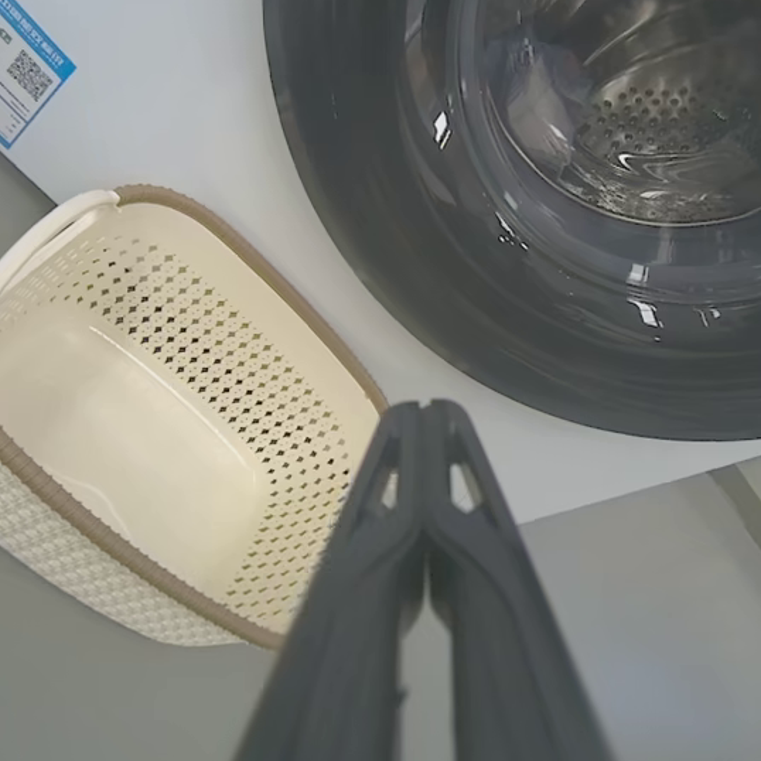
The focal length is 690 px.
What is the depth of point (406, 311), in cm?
44.1
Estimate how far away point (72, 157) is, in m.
0.47
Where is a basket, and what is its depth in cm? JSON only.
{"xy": [152, 409], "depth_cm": 52.8}
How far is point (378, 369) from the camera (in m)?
0.54
